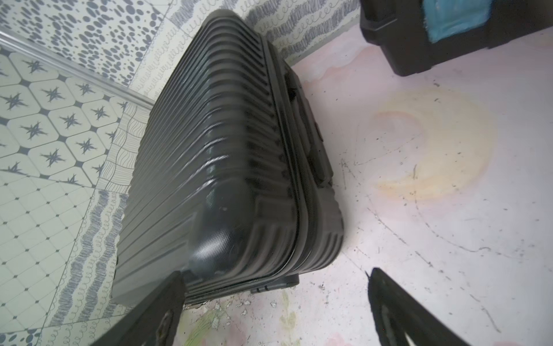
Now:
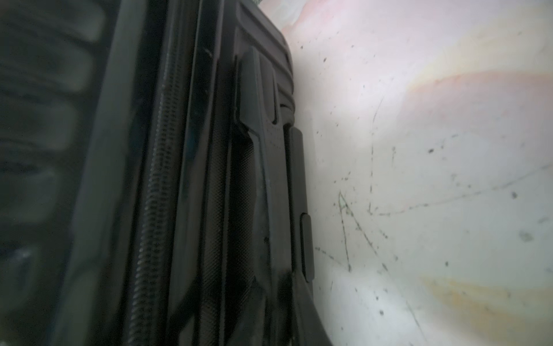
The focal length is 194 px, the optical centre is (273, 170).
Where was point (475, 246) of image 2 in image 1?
[393, 166]
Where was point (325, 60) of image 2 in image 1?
[342, 98]
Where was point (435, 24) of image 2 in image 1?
[386, 90]
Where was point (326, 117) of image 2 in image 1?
[342, 123]
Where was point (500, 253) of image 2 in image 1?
[400, 167]
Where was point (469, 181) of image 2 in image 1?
[393, 145]
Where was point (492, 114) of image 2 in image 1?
[401, 123]
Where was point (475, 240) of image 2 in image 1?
[393, 164]
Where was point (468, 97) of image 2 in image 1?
[395, 117]
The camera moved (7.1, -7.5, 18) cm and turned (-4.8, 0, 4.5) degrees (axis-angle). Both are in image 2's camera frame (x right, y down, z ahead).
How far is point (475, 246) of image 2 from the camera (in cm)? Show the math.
In image 1: (393, 166)
Lens distortion: small
Without the rotation = (393, 166) rotated by (4.8, 0, -4.5) degrees = (393, 140)
Shift in y = 140 - 246 = -106 px
Pixels from centre = 140 - 170 = -30 px
Depth = (focal length * move down - pixels from centre * move ahead) / shift = (194 * (-7.5) - (-30) * 18) / (-106) = (-1455 - (-540)) / (-106) = -915 / (-106) = 8.6 cm
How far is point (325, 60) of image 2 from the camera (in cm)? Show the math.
In image 1: (342, 98)
Lens distortion: small, but non-square pixels can throw off triangulation
Depth ~ 16.9 cm
